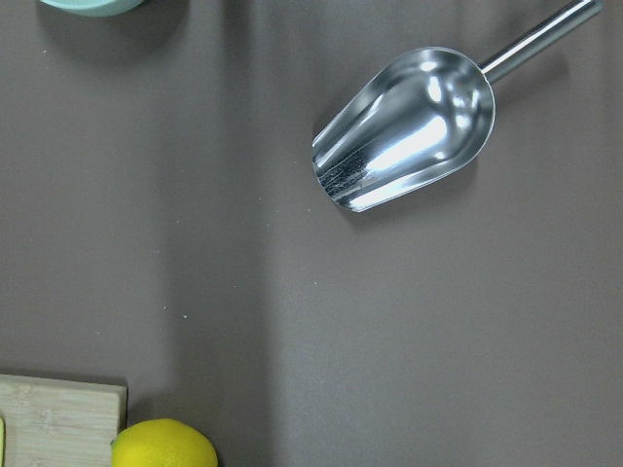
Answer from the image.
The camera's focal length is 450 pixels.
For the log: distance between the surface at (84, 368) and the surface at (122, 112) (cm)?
23.1 centimetres
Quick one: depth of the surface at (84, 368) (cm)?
40.3 centimetres
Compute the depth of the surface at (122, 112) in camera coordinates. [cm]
39.3 centimetres
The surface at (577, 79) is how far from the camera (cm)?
37.7 centimetres
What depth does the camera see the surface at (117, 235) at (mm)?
398 millimetres
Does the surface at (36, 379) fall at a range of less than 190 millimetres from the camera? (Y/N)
N
